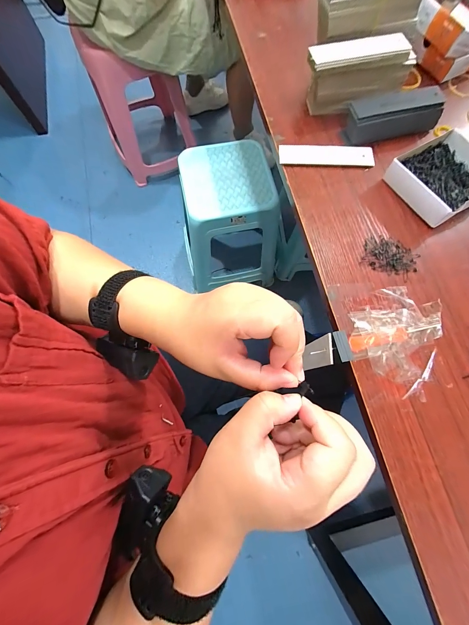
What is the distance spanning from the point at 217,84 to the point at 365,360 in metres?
1.605

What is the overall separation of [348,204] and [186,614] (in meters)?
0.426

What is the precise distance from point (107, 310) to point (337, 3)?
0.430 meters

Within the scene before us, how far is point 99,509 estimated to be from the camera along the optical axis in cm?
18.4

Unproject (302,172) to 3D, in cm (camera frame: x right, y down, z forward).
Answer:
(9.2, -19.0, 34.5)

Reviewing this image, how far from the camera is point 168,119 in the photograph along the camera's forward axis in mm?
1368

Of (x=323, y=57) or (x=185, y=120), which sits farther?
(x=185, y=120)

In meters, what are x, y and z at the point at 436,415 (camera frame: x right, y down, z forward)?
(0.201, 0.103, 0.254)

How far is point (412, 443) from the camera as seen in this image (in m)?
0.244

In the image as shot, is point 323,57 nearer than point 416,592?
Yes

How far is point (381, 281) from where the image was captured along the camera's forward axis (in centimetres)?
29.7

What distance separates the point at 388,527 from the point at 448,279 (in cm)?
88.5

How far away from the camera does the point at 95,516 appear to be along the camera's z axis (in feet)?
0.584

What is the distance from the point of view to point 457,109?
15.48 inches

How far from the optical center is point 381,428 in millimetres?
249

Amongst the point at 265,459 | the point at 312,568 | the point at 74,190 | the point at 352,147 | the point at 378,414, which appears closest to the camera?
the point at 265,459

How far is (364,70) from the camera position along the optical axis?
0.331 meters

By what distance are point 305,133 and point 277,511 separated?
0.442 metres

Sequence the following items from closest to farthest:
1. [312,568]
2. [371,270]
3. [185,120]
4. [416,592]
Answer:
[371,270] < [416,592] < [185,120] < [312,568]

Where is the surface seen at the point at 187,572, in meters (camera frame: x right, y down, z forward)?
(-0.031, 0.171, 0.168)

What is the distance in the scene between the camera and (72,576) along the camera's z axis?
0.150 metres

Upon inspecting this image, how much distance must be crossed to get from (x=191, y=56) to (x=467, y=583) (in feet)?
4.038
